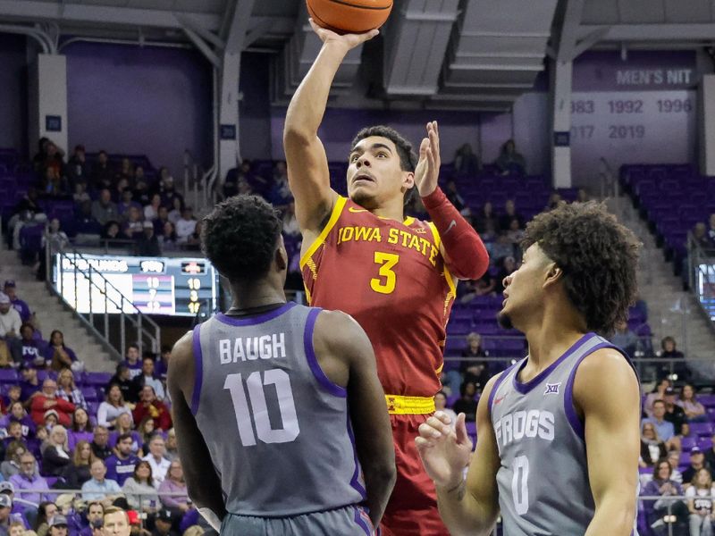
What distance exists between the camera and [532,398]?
374cm

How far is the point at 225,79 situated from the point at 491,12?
465 cm

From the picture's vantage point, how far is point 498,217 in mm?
20438

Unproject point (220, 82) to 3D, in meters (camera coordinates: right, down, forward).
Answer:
(-2.38, -3.22, 22.41)

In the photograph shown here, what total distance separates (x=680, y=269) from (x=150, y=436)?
10.2 metres

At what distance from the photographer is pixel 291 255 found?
18234 millimetres

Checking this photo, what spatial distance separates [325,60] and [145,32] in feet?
59.2

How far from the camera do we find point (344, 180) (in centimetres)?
2123

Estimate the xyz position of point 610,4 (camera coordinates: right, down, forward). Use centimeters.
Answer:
(453, -471, 2308)

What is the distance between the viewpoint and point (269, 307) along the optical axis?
3908 mm

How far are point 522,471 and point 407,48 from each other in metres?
18.0

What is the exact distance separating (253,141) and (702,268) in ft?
28.5

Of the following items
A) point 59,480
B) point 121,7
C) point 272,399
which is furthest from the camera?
point 121,7

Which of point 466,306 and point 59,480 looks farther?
point 466,306

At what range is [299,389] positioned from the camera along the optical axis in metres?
3.77

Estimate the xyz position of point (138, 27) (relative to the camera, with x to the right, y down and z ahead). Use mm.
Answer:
(-3712, -4075, 21828)

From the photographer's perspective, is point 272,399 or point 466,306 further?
point 466,306

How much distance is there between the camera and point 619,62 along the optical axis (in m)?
24.9

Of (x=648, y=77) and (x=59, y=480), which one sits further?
(x=648, y=77)

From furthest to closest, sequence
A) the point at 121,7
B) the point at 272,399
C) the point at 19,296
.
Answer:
the point at 121,7
the point at 19,296
the point at 272,399

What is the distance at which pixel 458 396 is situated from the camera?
15.0m

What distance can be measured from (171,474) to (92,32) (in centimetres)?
1281

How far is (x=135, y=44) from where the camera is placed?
23016mm
